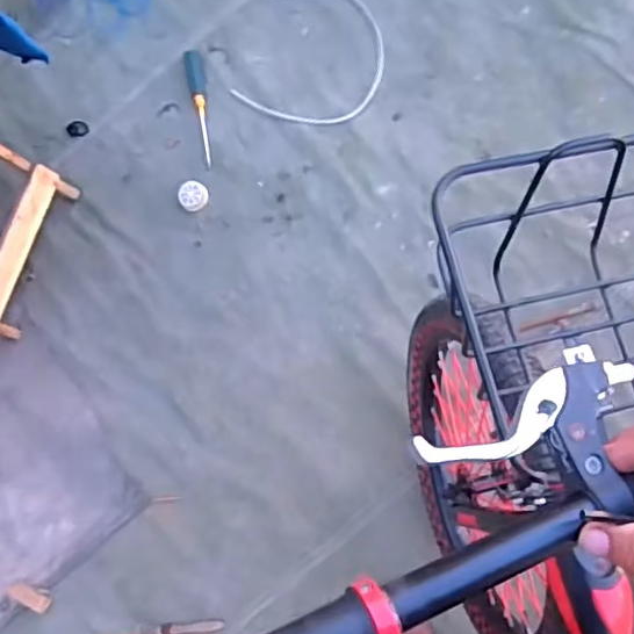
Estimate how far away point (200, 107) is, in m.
1.257
